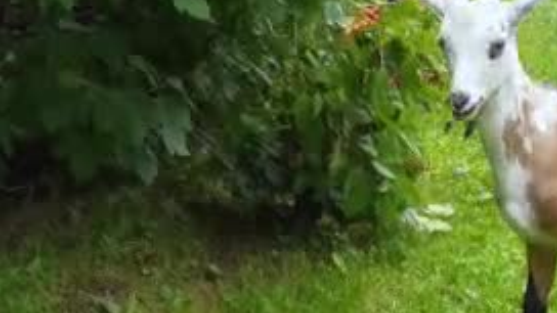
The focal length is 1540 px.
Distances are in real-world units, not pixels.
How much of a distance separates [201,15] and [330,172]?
1.44 m

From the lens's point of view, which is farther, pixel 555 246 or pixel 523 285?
pixel 523 285

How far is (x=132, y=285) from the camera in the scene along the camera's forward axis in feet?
17.3

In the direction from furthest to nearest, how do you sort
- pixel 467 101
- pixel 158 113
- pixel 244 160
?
pixel 244 160, pixel 158 113, pixel 467 101

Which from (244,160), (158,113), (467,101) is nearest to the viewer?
(467,101)

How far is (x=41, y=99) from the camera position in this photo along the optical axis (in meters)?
4.77

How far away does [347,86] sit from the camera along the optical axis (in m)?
5.48

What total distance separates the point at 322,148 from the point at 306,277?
0.47 m

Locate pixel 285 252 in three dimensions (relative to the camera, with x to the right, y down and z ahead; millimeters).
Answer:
(27, 359, 5731)

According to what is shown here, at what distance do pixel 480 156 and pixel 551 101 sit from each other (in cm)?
276

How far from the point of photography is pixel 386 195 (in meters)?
5.75

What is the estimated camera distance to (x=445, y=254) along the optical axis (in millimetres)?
5869

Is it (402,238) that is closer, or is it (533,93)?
(533,93)

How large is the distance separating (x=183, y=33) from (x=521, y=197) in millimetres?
1381

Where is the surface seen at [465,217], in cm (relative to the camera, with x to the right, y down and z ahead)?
(77, 25, 632)

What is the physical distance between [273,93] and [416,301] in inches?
36.4

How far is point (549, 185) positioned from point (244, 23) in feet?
4.41

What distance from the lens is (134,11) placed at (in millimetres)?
5064

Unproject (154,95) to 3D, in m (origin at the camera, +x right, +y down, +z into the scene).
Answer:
(-0.40, -0.20, 5.02)

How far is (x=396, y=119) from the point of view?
5.69m

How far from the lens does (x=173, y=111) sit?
4.88 metres

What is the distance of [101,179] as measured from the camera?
18.7ft

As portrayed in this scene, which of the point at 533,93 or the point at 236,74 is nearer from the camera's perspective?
the point at 533,93
